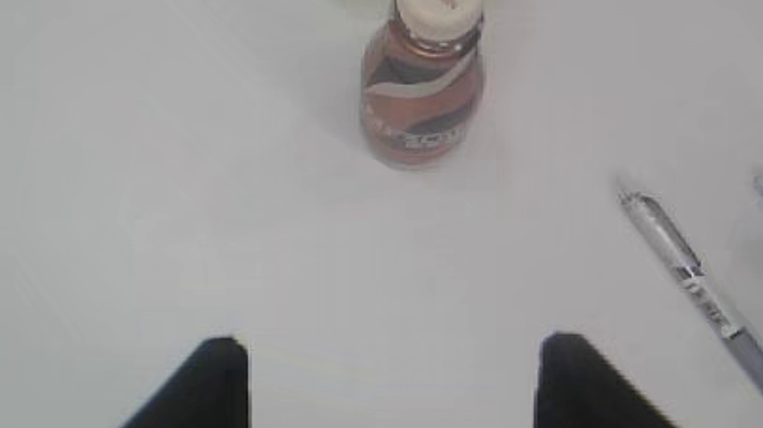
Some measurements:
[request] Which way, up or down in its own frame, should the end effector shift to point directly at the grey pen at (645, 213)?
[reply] Down
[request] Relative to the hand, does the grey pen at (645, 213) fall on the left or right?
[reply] Right
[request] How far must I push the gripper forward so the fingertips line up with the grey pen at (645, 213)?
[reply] 0.333 metres
